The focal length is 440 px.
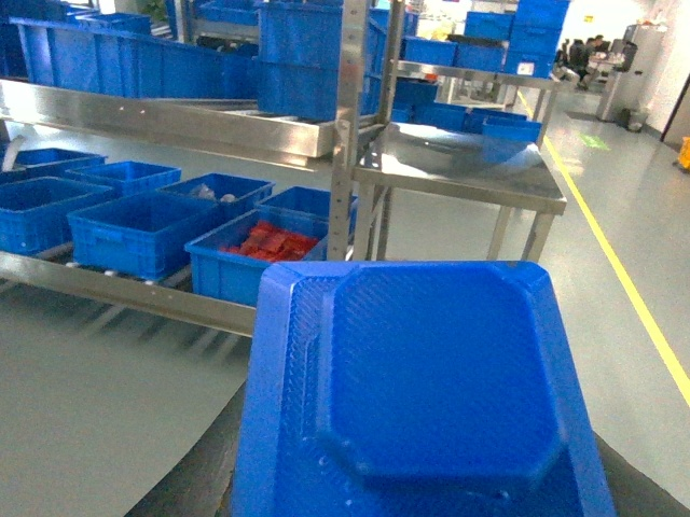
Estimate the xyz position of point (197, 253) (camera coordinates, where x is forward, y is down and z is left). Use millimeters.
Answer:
(1257, -44, 456)

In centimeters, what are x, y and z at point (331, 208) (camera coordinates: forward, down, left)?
(119.1, -16.5, 6.6)

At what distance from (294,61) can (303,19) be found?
12.3 cm

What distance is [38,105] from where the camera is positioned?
1.104 meters

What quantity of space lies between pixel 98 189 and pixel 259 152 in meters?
1.062

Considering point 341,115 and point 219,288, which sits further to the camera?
point 219,288

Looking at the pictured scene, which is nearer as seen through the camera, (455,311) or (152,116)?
(455,311)

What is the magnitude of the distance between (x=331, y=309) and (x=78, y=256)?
1611mm

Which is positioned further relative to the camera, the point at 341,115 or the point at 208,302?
the point at 208,302

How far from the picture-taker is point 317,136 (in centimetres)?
98.1

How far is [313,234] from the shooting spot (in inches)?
64.42

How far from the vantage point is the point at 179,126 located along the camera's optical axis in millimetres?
1039

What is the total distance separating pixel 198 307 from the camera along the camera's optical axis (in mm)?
1312

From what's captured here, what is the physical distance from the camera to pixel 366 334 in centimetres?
6.6

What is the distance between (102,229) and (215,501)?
1.493 metres

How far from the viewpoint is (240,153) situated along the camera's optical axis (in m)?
1.023

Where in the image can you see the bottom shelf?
[130, 294]

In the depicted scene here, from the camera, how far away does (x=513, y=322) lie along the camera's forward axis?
6.4 cm
